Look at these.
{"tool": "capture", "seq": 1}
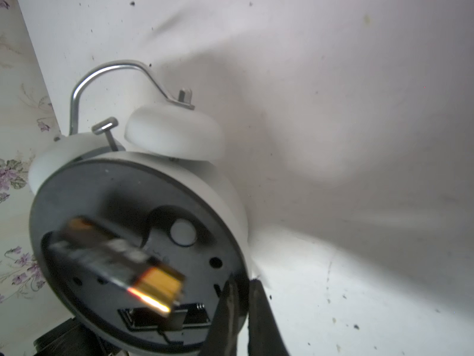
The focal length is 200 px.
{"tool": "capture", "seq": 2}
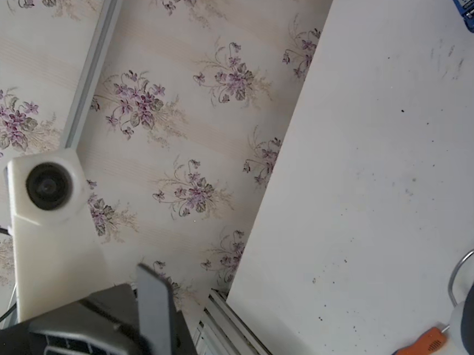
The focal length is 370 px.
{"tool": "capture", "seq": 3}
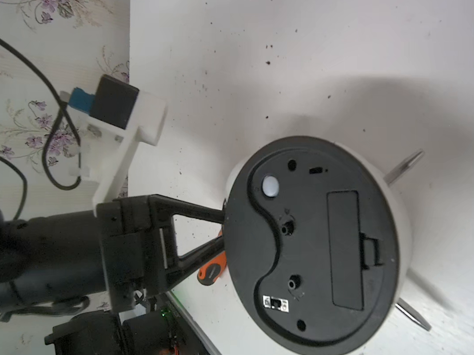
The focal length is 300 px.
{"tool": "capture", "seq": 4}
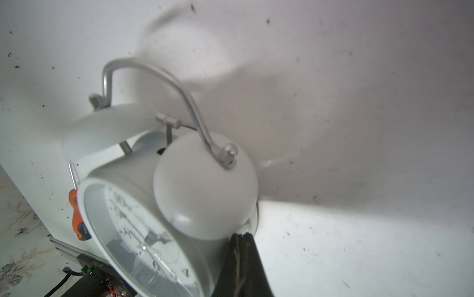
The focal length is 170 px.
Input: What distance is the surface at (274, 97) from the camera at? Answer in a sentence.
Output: The camera is 85 mm from the surface at (274, 97).
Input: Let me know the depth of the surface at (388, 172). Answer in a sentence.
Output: It's roughly 78 mm from the lens.
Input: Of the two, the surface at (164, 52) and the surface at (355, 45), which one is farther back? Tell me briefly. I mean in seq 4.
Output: the surface at (164, 52)
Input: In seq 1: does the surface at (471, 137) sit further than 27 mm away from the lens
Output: Yes.
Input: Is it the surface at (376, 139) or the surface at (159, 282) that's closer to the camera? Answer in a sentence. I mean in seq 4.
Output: It looks like the surface at (376, 139) is nearer.
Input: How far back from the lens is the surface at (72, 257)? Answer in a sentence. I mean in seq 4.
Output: I'd say 449 mm.
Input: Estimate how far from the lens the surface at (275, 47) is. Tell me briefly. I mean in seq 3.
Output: Roughly 268 mm.
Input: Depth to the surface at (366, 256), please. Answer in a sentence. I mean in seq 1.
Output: I'd estimate 95 mm.
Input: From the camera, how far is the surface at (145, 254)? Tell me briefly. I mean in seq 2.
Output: 729 mm or so.
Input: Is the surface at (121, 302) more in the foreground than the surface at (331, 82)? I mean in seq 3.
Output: Yes.
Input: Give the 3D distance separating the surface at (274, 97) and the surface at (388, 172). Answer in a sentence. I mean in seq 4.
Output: My estimate is 63 mm.
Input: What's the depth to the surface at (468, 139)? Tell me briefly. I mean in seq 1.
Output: Around 64 mm.
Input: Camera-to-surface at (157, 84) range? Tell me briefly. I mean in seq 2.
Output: 687 mm or so.
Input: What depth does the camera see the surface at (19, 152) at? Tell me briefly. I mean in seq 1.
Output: 441 mm, roughly.
